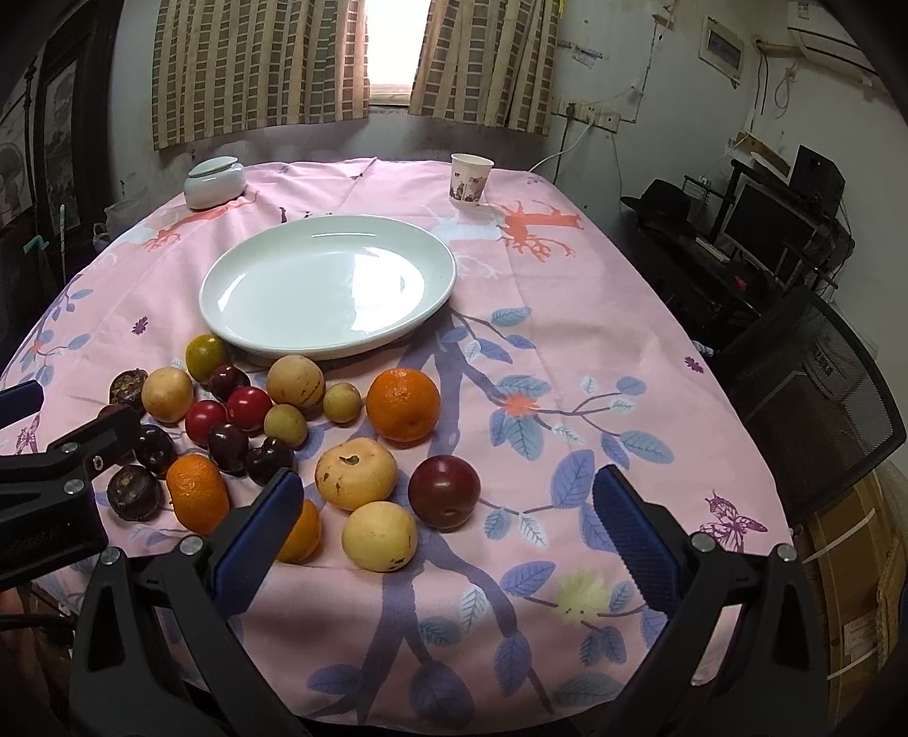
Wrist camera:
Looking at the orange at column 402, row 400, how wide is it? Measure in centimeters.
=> about 4.5 centimeters
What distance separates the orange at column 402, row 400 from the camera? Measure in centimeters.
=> about 20.1 centimeters
